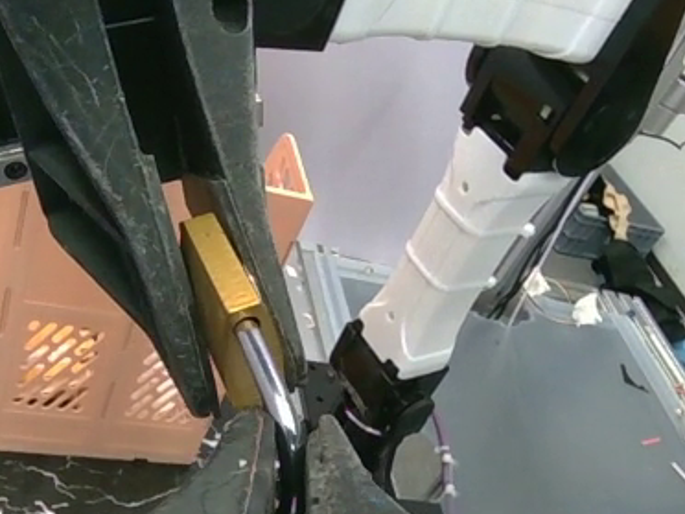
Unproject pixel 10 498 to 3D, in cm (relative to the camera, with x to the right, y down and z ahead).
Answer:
(-24.0, 17.4, 55.0)

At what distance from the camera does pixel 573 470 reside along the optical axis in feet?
2.69

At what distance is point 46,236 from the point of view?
463 millimetres

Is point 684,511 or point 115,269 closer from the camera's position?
point 115,269

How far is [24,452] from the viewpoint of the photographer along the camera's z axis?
583 mm

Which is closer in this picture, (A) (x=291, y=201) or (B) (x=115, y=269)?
(B) (x=115, y=269)

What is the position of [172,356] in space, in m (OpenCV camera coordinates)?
(-0.036, 0.021, 0.166)

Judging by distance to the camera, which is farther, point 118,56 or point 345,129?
point 345,129

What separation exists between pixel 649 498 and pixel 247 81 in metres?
0.80

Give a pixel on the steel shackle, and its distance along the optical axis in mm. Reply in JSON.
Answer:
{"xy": [267, 380], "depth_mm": 145}

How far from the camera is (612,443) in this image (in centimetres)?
88.4

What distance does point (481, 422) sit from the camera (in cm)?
82.1

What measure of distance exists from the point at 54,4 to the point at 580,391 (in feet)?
2.87

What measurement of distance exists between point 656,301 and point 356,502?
2921 mm

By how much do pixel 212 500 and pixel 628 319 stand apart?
1.10 metres

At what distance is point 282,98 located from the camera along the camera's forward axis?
0.81 m

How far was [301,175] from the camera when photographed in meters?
0.50

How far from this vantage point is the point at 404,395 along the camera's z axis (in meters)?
0.61
